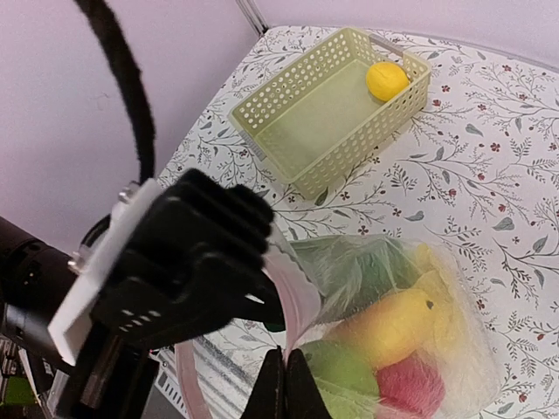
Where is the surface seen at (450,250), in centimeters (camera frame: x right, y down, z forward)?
(22.3, 5.7, 34.8)

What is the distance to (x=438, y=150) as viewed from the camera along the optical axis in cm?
40.6

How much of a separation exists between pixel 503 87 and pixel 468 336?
41.4cm

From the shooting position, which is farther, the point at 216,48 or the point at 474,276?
the point at 216,48

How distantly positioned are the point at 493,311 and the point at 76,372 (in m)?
0.41

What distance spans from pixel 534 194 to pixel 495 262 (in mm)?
121

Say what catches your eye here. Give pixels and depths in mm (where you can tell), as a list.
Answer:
- small yellow fruit [385, 80]: 427 mm
- pale zipper [294, 306]
- pale green basket [349, 161]: 435 mm

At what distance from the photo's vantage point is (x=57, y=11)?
363 mm

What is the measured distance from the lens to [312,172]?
15.73 inches

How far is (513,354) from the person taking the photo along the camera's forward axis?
10.22 inches

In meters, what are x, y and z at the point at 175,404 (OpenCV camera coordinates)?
(-0.178, 0.334, 0.409)

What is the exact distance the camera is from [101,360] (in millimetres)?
89

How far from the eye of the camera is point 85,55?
0.45 meters

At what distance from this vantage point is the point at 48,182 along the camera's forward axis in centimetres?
48.5

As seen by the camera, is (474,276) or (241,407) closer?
(474,276)

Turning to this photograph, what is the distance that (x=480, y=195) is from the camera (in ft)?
1.16

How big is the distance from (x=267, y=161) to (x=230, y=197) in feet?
1.33

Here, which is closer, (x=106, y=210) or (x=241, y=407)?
(x=241, y=407)
